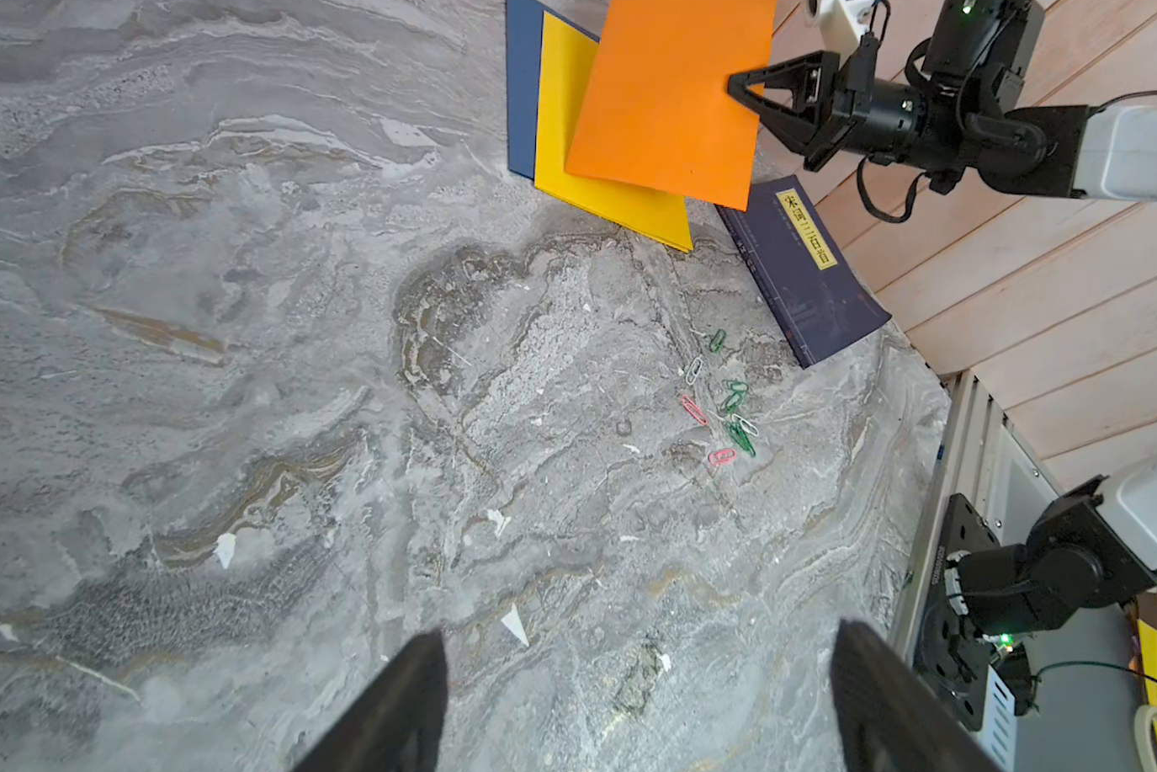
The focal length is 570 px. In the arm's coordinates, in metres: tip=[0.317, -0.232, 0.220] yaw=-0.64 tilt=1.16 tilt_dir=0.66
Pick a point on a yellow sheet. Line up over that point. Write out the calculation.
Yellow sheet: pixel (652, 214)
Where the gripper would land: (381, 713)
Offset right in the picture ≈ 0.133 m
Offset up in the picture ≈ 0.340 m
Picture right, in the arm's axes = (cos(yaw), sin(yaw)) = (cos(-0.64), sin(-0.64)) = (0.802, -0.597)
Picture up, in the arm's axes = (-sin(yaw), cos(yaw)) = (0.597, 0.802)
Move = offset right * picture right + offset up * picture up = 0.133 * (0.802, -0.597) + 0.340 * (0.597, 0.802) = (0.310, 0.193) m
Target = tip + move = (0.317, -0.232) + (0.310, 0.193) = (0.627, -0.039) m
Length of the move = sqrt(0.310^2 + 0.193^2) = 0.365 m
Lined up before moving (within 0.02 m)? 0.365 >= 0.02, so no
